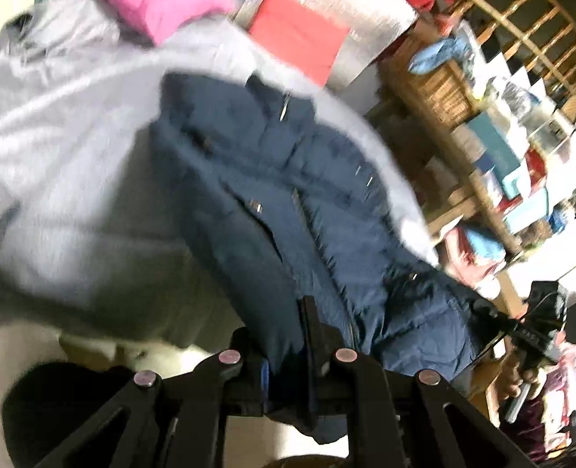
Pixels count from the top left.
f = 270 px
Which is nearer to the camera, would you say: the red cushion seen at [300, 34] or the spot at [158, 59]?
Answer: spot at [158, 59]
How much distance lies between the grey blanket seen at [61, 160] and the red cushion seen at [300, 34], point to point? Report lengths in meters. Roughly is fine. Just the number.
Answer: 0.98
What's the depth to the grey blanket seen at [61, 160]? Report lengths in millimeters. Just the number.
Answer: 224
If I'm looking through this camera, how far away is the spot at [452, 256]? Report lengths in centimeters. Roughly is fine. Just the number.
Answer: 132
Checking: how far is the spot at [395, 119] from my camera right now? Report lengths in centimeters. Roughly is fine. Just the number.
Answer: 135
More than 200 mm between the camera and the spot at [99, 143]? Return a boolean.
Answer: True
